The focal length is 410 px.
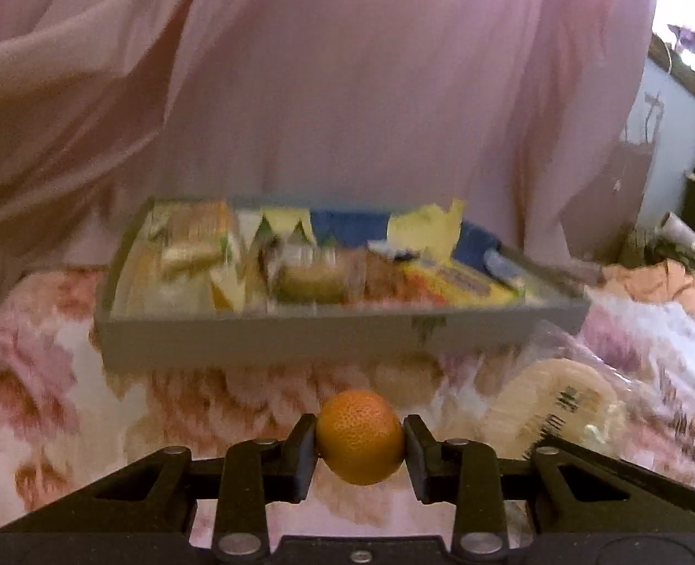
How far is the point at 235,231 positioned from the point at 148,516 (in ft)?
0.713

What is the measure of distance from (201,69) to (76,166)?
0.188m

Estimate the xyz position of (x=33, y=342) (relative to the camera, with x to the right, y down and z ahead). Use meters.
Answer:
(-0.209, 0.033, 0.214)

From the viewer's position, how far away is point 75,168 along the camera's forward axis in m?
0.321

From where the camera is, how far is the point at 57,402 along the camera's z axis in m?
0.207

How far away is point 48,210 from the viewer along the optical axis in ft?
1.031

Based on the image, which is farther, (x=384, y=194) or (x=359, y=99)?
(x=384, y=194)

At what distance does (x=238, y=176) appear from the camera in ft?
1.542

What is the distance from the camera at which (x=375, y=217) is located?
486 mm

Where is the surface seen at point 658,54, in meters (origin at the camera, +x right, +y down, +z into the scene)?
(0.732, -0.580, 0.662)

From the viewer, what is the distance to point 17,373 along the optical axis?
20.0cm

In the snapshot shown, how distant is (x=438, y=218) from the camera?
0.493 meters

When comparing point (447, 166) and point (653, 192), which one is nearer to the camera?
point (447, 166)

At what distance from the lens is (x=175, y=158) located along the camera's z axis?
1.429 feet

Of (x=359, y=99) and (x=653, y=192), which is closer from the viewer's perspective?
(x=359, y=99)

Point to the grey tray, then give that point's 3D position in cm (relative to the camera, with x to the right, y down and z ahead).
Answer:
[340, 333], at (-0.4, 2.8, 22.4)

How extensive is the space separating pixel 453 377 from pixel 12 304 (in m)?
0.340

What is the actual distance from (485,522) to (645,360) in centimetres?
40.3
